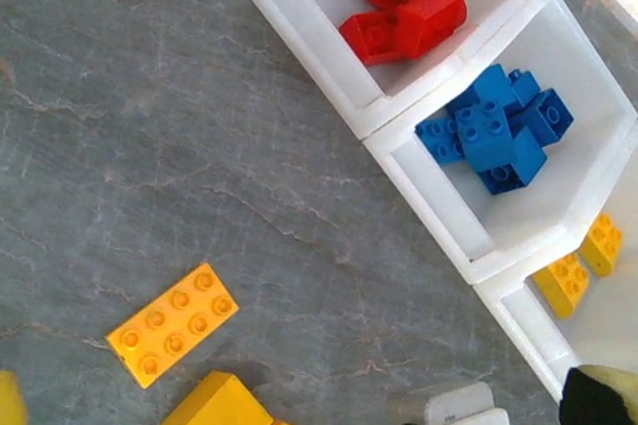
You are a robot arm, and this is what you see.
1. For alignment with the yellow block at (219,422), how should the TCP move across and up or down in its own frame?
Shift 32mm to the left and 138mm down.
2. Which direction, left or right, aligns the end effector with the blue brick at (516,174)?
From what I can see, right.
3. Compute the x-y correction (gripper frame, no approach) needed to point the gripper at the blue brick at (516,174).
Move the gripper 166mm to the right and 90mm down.
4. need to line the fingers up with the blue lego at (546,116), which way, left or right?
Confirmed: right.
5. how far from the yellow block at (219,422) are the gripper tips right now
I estimate 182mm.
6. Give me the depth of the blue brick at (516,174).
Roughly 400mm from the viewpoint.
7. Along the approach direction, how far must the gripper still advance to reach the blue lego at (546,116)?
It's 327mm.
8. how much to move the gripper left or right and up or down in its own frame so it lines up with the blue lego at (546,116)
In the tool frame, pointing the fingers straight at the blue lego at (546,116) calls for a shift of 192mm to the right and 54mm down.
